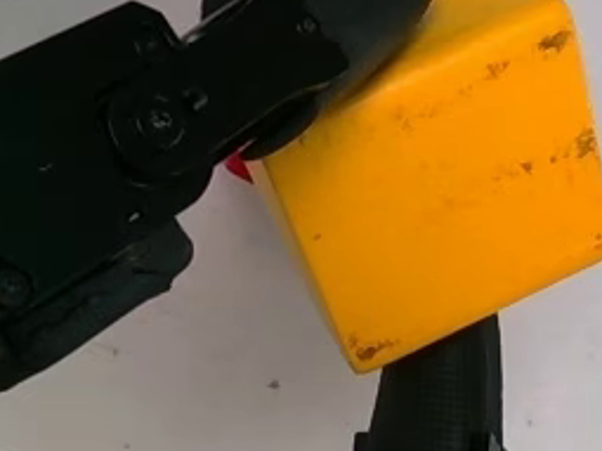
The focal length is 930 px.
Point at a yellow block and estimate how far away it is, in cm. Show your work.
Position in the image: (440, 197)
Endpoints: (281, 225), (582, 77)
Size in pixels = sqrt((582 - 281)^2 + (225 - 77)^2) = 335 px
Real size ≈ 5.1 cm
Depth = focal length * real size / size in pixels = 930 * 5.1 / 335 = 14.2 cm
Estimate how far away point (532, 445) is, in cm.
29.7
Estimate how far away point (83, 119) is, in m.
0.088
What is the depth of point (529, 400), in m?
0.288
